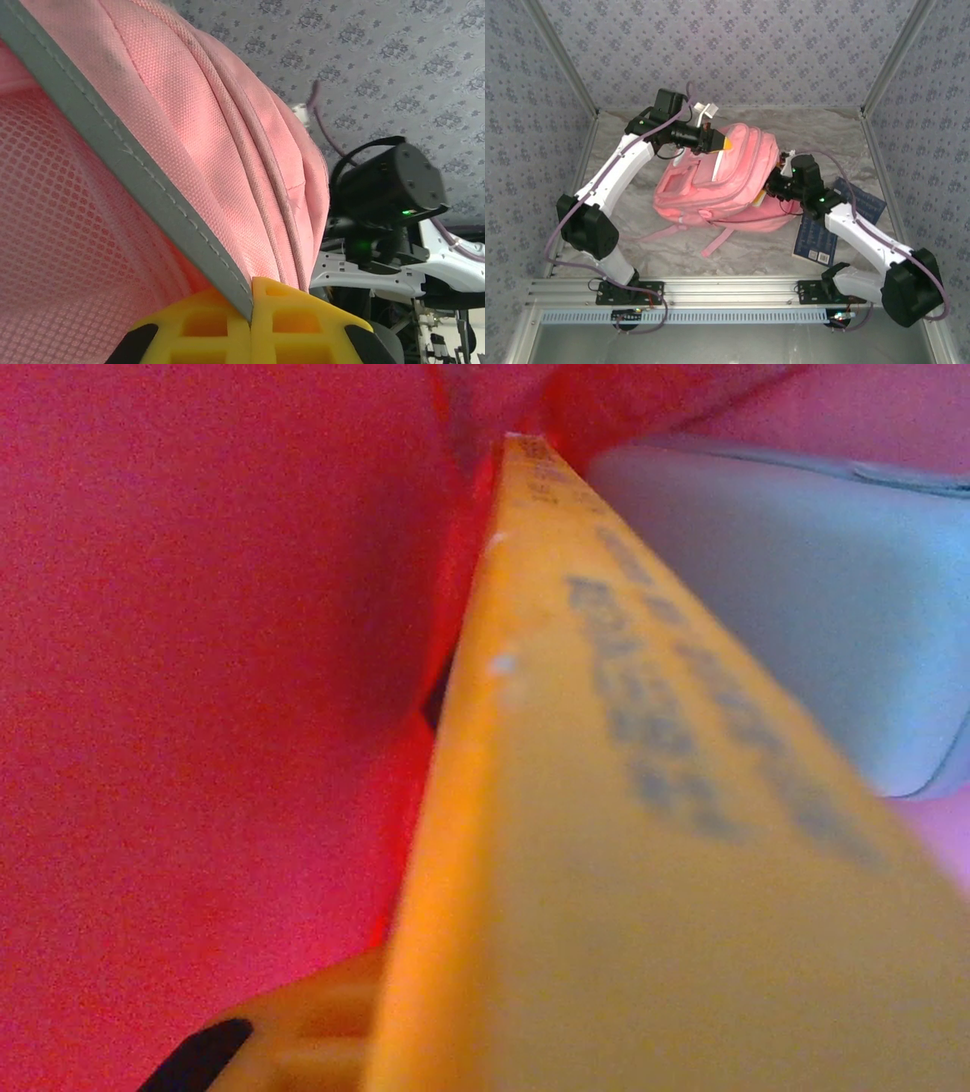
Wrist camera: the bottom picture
[request] depth of the spot at (267, 1024)
[cm] A rough figure will do. Return JSON.
[reply] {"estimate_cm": 6}
[request] At what distance from the camera does the spot at (219, 1060) appear? [cm] A rough figure will do. Return JSON.
[reply] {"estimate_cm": 6}
[request] Could you tell me how far apart the spot at (219, 1060) and the spot at (279, 1009) really are? [cm] A rough figure will do. Return JSON.
[reply] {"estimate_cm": 1}
[request] What's the depth of the spot at (235, 1067) in this frame? [cm] A rough figure will do. Return JSON.
[reply] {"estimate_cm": 6}
[request] I'd like the distance from the camera to the spot at (241, 1030). [cm] A rough figure will do. Return JSON.
[reply] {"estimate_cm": 6}
[request] What depth does the camera see the spot at (279, 1009) at? [cm] A rough figure will do. Return JSON.
[reply] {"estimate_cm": 7}
